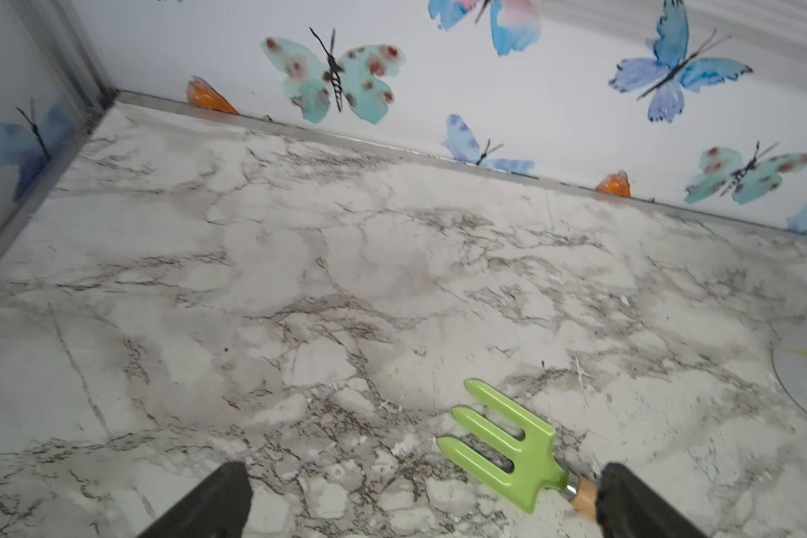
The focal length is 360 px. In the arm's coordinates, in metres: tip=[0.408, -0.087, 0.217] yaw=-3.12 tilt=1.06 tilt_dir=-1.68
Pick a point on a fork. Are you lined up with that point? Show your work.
Fork: pixel (510, 451)
Going straight down, the gripper lands at: (355, 505)
Gap right in the image ≈ 0.124 m
Gap up in the image ≈ 0.036 m
Image right, in the arm's axes = (cos(yaw), sin(yaw)) = (cos(-3.12), sin(-3.12)) = (-1.000, -0.022)
Image up, in the arm's axes = (-sin(yaw), cos(yaw)) = (0.022, -1.000)
Move = gap right * image right + gap up * image up = 0.124 * (-1.000, -0.022) + 0.036 * (0.022, -1.000) = (-0.123, -0.039) m
New position = tip + move = (0.408, -0.087) + (-0.123, -0.039) = (0.285, -0.126) m
Length of the move = sqrt((-0.123)^2 + (-0.039)^2) = 0.129 m
Lined up (within 0.02 m)? 0.129 >= 0.02, so no
